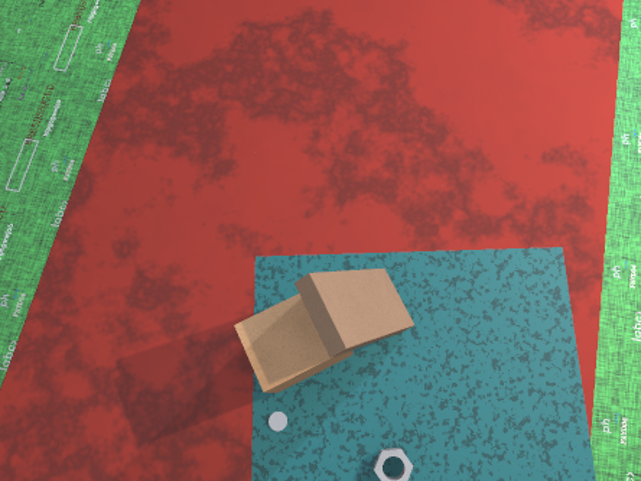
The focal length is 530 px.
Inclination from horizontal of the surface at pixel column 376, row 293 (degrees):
59
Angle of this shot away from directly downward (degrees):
16
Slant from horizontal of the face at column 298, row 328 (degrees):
0
